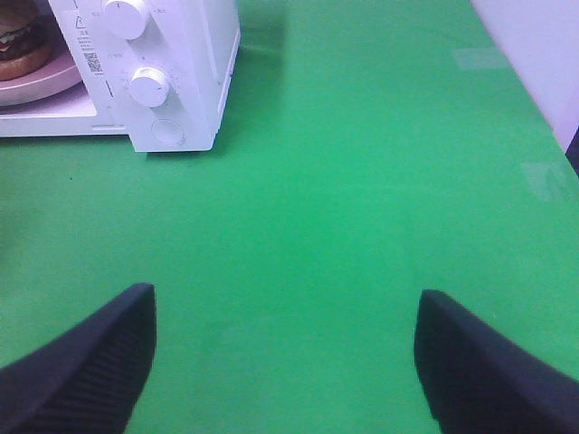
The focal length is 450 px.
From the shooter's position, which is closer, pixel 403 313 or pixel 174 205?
pixel 403 313

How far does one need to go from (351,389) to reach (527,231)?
0.238 meters

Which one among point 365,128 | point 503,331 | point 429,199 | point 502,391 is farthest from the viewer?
point 365,128

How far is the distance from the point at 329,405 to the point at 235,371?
8.0 cm

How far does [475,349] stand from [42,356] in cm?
8.2

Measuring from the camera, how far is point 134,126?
50.2 cm

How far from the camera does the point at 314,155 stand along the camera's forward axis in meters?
0.541

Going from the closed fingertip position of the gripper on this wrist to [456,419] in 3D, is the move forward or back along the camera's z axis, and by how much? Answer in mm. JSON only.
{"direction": "back", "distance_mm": 21}

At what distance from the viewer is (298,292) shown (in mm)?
414

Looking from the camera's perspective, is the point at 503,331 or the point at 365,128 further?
the point at 365,128

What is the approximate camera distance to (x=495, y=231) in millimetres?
450

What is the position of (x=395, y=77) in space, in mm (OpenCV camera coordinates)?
(150, -174, 644)

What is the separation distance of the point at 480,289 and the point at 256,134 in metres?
0.317

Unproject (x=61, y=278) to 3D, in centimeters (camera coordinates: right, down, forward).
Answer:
(-22.0, 7.6, 44.0)

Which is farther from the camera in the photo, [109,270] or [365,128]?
[365,128]

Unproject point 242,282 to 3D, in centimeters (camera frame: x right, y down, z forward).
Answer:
(-4.5, 7.8, 42.5)

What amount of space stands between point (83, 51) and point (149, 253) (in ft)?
0.673

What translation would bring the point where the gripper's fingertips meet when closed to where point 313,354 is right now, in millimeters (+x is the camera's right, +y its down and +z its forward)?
(19, 96, 253)

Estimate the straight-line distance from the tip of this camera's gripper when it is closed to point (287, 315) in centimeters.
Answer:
28.8

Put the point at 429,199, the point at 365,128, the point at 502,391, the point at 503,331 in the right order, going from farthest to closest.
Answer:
1. the point at 365,128
2. the point at 429,199
3. the point at 503,331
4. the point at 502,391

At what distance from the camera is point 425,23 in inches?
29.36

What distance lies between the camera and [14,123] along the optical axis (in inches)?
21.24

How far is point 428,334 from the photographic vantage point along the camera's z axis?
113 mm

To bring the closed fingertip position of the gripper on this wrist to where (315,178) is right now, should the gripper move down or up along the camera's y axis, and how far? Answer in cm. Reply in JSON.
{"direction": "up", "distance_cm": 5.6}

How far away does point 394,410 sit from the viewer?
1.119 feet

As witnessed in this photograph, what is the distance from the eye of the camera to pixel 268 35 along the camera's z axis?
748 mm

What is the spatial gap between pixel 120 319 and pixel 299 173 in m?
0.435
